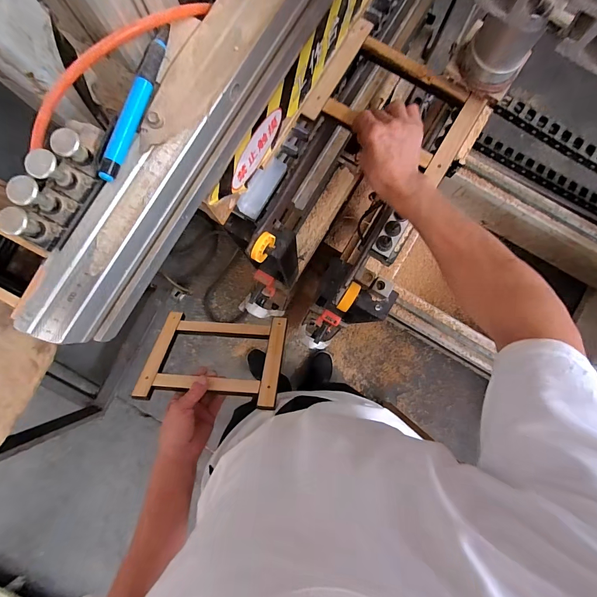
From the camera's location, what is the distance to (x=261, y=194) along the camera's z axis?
19.92 inches

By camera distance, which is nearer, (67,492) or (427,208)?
(427,208)

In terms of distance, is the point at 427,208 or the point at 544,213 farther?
the point at 544,213

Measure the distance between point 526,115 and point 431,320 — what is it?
0.84 m

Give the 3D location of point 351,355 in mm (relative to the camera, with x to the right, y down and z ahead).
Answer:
(245, 262, 1493)

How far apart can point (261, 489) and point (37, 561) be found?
210.0 cm

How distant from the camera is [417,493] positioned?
21.9 cm

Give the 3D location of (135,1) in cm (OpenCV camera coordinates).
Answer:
(-11.0, -20.0, 22.1)

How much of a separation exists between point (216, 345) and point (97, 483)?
2.989 ft

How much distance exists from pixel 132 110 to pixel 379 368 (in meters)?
1.43

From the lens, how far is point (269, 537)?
218mm

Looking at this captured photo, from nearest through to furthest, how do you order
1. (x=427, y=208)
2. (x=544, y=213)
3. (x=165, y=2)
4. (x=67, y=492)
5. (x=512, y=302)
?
1. (x=165, y=2)
2. (x=512, y=302)
3. (x=427, y=208)
4. (x=544, y=213)
5. (x=67, y=492)

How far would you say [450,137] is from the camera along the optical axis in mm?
502

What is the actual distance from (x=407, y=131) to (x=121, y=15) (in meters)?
0.34

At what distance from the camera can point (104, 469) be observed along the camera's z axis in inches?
61.29

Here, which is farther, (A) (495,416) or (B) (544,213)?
(B) (544,213)

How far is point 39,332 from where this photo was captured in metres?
0.24

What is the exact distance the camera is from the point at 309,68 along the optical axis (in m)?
0.39

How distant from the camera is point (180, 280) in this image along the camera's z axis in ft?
5.05

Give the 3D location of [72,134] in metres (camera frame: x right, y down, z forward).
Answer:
(-0.152, -0.110, 0.220)

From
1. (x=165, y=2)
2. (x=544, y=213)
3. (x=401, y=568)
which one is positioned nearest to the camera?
(x=401, y=568)

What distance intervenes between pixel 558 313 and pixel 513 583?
0.26 meters

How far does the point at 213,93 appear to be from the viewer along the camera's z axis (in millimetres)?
251
